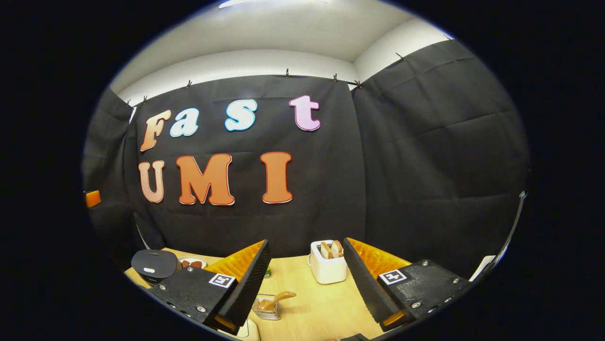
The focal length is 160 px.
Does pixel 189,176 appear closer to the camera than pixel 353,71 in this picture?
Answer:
yes
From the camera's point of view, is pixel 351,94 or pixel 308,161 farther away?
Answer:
pixel 351,94
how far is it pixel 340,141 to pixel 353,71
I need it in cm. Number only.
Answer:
109.3
